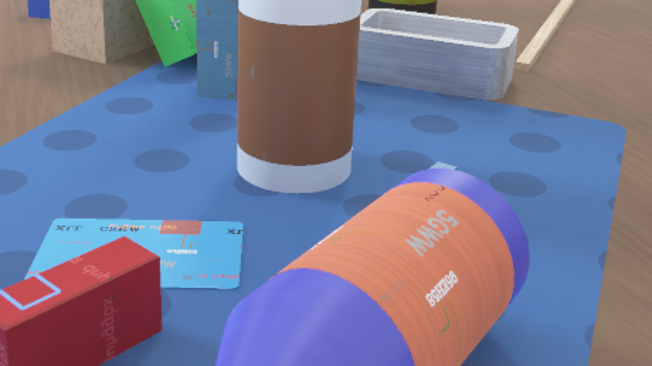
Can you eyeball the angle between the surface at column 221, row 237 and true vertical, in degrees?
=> approximately 90 deg
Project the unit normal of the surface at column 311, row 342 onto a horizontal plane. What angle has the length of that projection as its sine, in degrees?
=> approximately 34 deg
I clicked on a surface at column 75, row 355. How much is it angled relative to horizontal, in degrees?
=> approximately 90 deg
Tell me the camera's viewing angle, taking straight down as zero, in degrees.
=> approximately 63 deg
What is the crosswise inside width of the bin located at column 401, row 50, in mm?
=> approximately 46mm
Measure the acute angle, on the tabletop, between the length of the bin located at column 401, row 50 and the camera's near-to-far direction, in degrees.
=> approximately 72 deg
